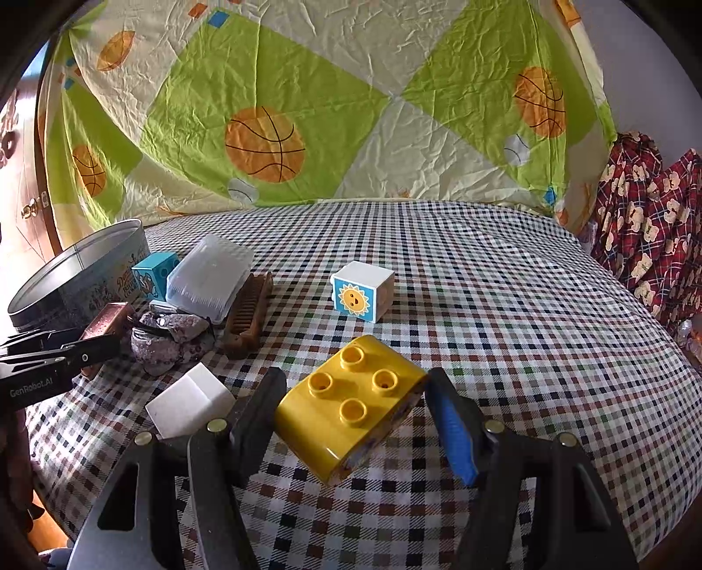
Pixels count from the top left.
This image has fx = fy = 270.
<question>Is it the case that the brick seen at [342, 421] lies farther from the camera than the cloth seen at [483, 329]? Format: JSON</question>
<answer>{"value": false}</answer>
<question>What's the camera depth reading for the surface at [580, 358], in m? Format: JSON</question>
<answer>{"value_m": 0.155}</answer>
<question>Answer this for the image: the surface at [360, 513] closer to the camera than the surface at [413, 296]? Format: JSON</question>
<answer>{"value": true}</answer>
<question>whether the surface at [467, 283] is farther from the viewer than the surface at [271, 381]
Format: JSON</question>
<answer>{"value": true}</answer>
<question>Guess how far the surface at [265, 230] is from the lens. In m, please. Format: JSON</question>
<answer>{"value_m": 0.387}</answer>
